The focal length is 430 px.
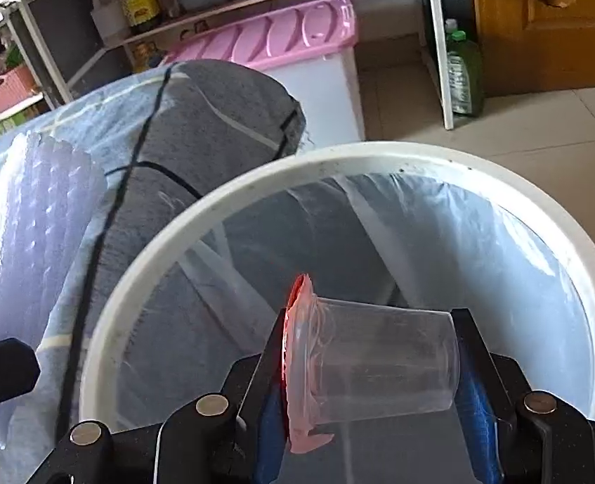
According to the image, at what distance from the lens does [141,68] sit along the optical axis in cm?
132.0

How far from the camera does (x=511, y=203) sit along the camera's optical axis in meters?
0.195

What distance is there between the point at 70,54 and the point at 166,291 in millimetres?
1172

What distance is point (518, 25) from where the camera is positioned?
0.923 meters

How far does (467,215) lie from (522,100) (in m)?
1.058

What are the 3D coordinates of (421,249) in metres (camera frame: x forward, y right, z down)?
(0.258, 0.076, 0.005)

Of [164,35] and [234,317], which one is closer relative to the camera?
[234,317]

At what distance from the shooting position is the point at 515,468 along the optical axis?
6.2 cm

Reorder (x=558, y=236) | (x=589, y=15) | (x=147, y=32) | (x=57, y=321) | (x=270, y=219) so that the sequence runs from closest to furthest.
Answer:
(x=558, y=236) → (x=57, y=321) → (x=270, y=219) → (x=589, y=15) → (x=147, y=32)

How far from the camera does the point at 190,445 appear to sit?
7.1cm

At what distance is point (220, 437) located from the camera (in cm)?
7.6

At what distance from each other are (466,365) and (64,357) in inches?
7.96

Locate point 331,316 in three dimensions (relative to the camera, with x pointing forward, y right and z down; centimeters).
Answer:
(11.1, 0.8, 1.9)

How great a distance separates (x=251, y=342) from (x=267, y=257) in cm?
5.8

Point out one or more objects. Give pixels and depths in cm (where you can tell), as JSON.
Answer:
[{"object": "clear plastic cup", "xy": [385, 365]}, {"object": "white lined bin", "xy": [514, 281], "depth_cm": 20.6}]

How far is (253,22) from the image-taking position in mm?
1101

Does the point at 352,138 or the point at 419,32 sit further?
the point at 419,32

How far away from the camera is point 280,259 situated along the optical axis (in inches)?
11.28
